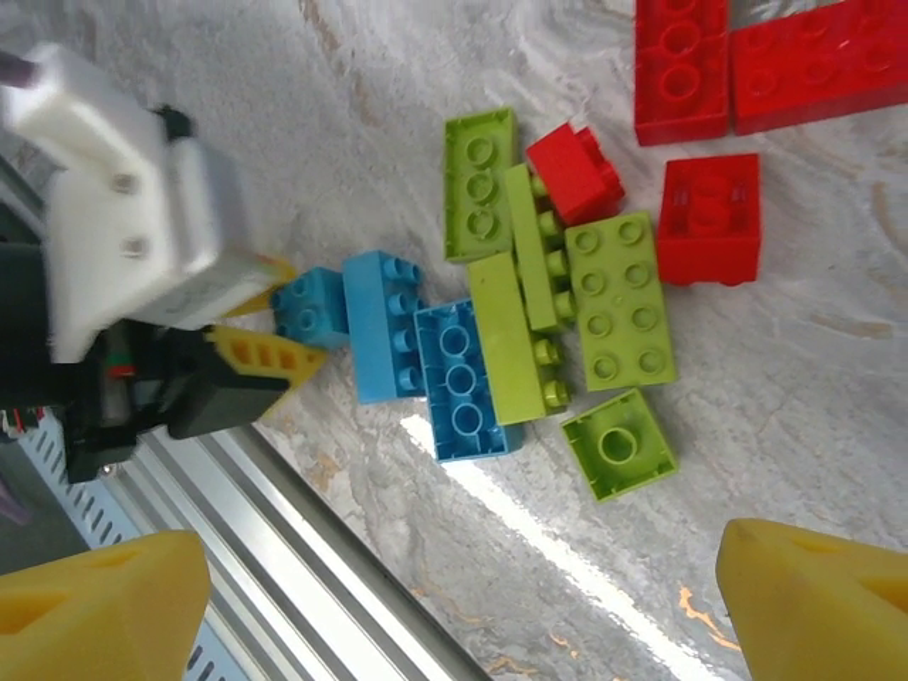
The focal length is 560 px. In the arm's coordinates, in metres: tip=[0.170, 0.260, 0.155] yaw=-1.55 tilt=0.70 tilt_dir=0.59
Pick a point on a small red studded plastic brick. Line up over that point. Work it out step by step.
Small red studded plastic brick: at (683, 88)
Where the gripper would land: (597, 475)
Error right in the picture ≈ 0.040 m
Error up in the picture ≈ 0.138 m
Picture right, in the arm's axes = (cos(yaw), sin(yaw)) = (cos(-1.55), sin(-1.55)) = (0.021, -1.000)
Picture up, in the arm's axes = (-sin(yaw), cos(yaw)) = (1.000, 0.021)
Move = error right × picture right + error up × picture up = 0.040 × (0.021, -1.000) + 0.138 × (1.000, 0.021) = (0.139, -0.037) m
New position = tip + move = (0.170, 0.260) + (0.139, -0.037) = (0.309, 0.223) m
Length of the move = √(0.139² + (-0.037)²) = 0.144 m
Lined up before the move (within 0.02 m)? 0.144 ≥ 0.02, so no
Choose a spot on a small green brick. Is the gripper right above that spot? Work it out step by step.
Small green brick: at (619, 446)
Where the gripper would land: (597, 475)
Error right in the picture ≈ 0.008 m
Error up in the picture ≈ 0.010 m
Picture right, in the arm's axes = (cos(yaw), sin(yaw)) = (cos(-1.55), sin(-1.55)) = (0.021, -1.000)
Picture up, in the arm's axes = (-sin(yaw), cos(yaw)) = (1.000, 0.021)
Move = error right × picture right + error up × picture up = 0.008 × (0.021, -1.000) + 0.010 × (1.000, 0.021) = (0.010, -0.008) m
New position = tip + move = (0.170, 0.260) + (0.010, -0.008) = (0.180, 0.252) m
Length of the move = √(0.010² + (-0.008)²) = 0.013 m
Lined up (within 0.02 m)? 0.013 < 0.02, so yes
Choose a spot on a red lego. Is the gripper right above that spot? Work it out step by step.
Red lego: at (707, 237)
Where the gripper would land: (597, 475)
Error right in the picture ≈ 0.044 m
Error up in the picture ≈ 0.079 m
Picture right, in the arm's axes = (cos(yaw), sin(yaw)) = (cos(-1.55), sin(-1.55)) = (0.021, -1.000)
Picture up, in the arm's axes = (-sin(yaw), cos(yaw)) = (1.000, 0.021)
Move = error right × picture right + error up × picture up = 0.044 × (0.021, -1.000) + 0.079 × (1.000, 0.021) = (0.080, -0.042) m
New position = tip + move = (0.170, 0.260) + (0.080, -0.042) = (0.250, 0.218) m
Length of the move = √(0.080² + (-0.042)²) = 0.090 m
Lined up (within 0.02 m)? 0.090 ≥ 0.02, so no
